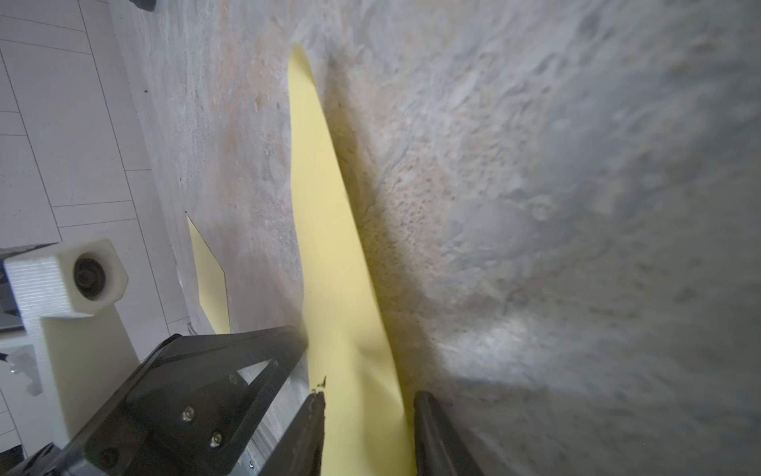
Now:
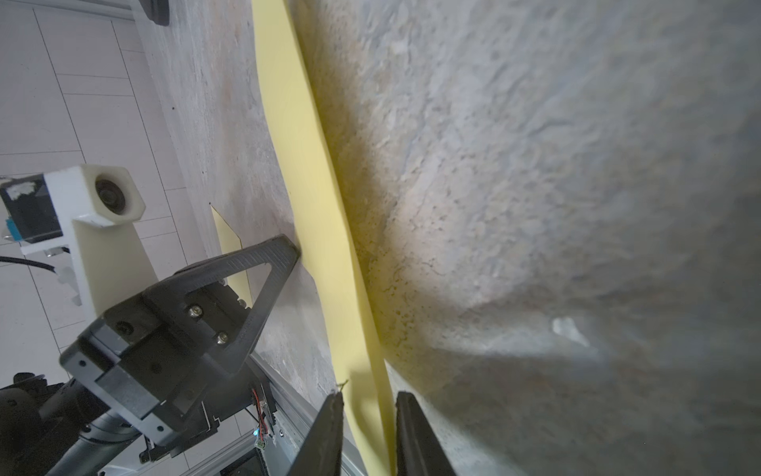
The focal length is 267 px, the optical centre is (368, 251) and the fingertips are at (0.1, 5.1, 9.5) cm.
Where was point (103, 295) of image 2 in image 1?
[74, 398]
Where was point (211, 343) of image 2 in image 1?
[204, 446]
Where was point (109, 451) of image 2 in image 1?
out of view
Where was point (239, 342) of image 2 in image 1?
[235, 440]
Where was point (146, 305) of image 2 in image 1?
[131, 414]
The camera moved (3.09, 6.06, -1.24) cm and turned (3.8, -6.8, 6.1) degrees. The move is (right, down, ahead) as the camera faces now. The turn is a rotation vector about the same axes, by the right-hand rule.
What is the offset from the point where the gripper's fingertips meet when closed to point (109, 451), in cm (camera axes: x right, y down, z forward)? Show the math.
Same point in image 1: out of view, so can't triangulate
Depth by eye ≈ 17.1 cm
Right of the camera ≈ -16.7 cm
Down from the camera ≈ 11.9 cm
From the fingertips = (right, down, depth) - fingertips = (-16.7, 11.9, 17.1) - (0.1, 5.1, 9.5) = (-16.8, 6.8, 7.6) cm
Would closing now pinch that exact spot? no
